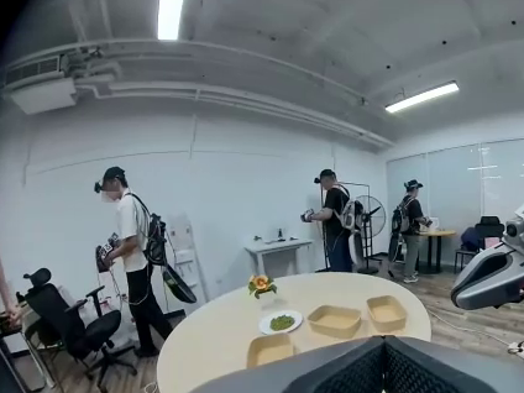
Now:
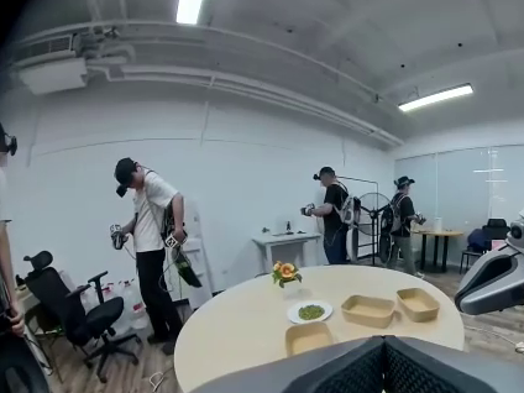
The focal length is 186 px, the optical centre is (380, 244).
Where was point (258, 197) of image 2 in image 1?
[249, 205]
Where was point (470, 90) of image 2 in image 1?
[455, 88]
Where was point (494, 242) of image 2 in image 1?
[488, 240]
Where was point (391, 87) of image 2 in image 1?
[377, 89]
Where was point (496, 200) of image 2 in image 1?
[488, 197]
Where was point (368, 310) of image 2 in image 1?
[335, 321]
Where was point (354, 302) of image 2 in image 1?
[322, 312]
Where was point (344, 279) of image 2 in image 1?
[321, 288]
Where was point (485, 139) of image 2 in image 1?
[474, 136]
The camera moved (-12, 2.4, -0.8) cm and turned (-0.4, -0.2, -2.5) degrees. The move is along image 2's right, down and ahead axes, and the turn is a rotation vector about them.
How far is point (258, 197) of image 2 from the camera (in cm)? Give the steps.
In image 1: (249, 205)
Lens distortion: too large to triangulate
Estimated depth ~ 248.2 cm
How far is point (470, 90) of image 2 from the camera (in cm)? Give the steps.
In image 1: (455, 88)
Lens distortion: too large to triangulate
Estimated depth ~ 216.0 cm
